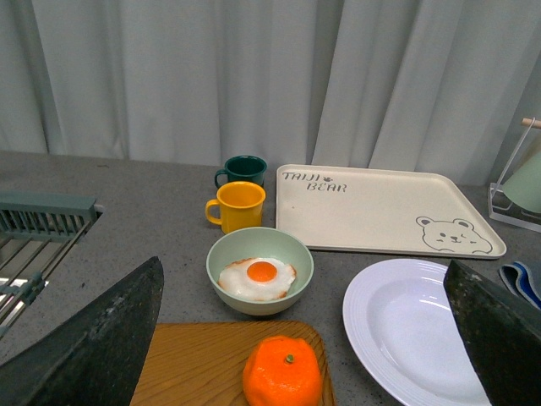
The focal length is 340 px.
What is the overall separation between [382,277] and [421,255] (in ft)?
0.424

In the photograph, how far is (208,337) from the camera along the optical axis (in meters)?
0.376

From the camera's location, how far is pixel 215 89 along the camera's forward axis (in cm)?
66.1

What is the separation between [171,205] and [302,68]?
0.349 meters

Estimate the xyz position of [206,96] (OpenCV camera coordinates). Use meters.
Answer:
(-0.125, -0.221, 0.665)

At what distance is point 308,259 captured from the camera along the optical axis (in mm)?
437

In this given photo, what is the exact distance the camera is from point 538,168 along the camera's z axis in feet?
1.799

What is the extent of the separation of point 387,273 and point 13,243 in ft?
2.093

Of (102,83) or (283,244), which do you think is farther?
(102,83)

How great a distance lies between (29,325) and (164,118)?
446 millimetres

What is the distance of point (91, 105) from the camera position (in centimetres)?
68.8

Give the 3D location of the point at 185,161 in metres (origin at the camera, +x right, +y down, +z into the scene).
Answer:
(-0.189, -0.105, 0.755)

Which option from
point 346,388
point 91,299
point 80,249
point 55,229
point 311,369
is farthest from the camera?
point 55,229

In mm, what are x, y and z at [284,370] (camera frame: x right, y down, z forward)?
(13, 141, 291)

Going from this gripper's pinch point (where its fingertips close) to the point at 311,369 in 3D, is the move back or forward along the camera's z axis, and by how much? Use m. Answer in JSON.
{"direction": "forward", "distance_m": 0.193}

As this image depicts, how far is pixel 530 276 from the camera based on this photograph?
1.541 ft

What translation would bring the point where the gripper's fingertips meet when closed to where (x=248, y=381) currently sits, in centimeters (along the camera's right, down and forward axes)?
(-3.0, 13.4, 19.5)

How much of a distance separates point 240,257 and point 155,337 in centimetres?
15.2

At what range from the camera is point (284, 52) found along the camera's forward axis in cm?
61.0

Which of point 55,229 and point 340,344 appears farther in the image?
point 55,229

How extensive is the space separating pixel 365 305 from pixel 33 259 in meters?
0.537

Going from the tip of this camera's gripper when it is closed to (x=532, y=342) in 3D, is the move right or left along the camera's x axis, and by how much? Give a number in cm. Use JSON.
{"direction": "right", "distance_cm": 4.4}

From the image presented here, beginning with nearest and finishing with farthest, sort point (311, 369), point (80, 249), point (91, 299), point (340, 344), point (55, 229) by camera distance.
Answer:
point (311, 369) → point (340, 344) → point (91, 299) → point (80, 249) → point (55, 229)

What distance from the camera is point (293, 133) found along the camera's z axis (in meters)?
0.698

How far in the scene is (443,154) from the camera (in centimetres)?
70.7

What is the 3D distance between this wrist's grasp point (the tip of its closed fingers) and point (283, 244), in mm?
373

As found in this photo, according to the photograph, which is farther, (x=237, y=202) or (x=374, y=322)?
(x=237, y=202)
